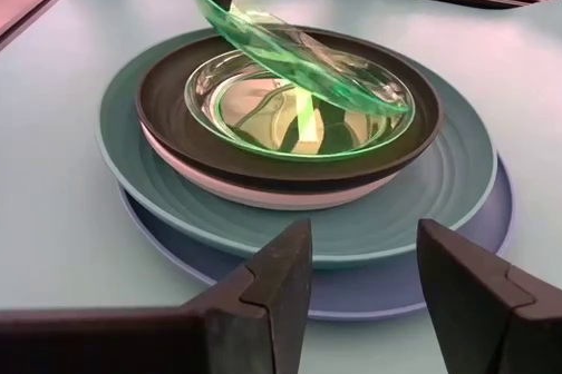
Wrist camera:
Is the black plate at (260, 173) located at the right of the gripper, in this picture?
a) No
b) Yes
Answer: a
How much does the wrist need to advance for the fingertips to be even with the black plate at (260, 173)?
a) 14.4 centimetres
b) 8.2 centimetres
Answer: b
